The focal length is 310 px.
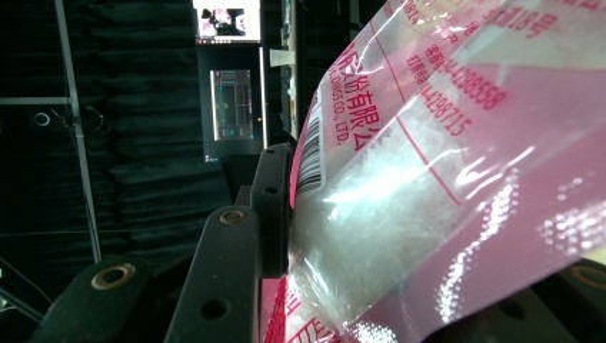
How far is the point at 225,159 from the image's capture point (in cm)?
166.6

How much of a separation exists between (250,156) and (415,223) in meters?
1.630

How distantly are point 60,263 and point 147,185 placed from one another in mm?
801

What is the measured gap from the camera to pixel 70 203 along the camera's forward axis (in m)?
1.935

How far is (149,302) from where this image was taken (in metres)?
0.060

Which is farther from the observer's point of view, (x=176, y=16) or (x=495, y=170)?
(x=176, y=16)

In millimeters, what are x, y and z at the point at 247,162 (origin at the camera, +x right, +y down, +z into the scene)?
(-293, -51, 1663)

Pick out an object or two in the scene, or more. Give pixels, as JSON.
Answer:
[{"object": "bag", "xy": [442, 156]}]

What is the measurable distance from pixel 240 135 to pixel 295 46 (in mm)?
590

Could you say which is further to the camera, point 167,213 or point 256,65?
point 167,213

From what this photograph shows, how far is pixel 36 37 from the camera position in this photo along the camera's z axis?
5.759 ft

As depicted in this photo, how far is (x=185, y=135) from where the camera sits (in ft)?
6.214

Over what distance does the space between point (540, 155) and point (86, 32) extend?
7.503 feet

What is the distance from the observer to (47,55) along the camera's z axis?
5.821 feet

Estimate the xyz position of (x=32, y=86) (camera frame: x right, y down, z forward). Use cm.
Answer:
(-158.3, -49.9, 180.0)

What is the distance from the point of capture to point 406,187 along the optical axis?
6.5 cm

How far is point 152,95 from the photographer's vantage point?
6.044 ft

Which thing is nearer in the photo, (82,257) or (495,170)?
(495,170)
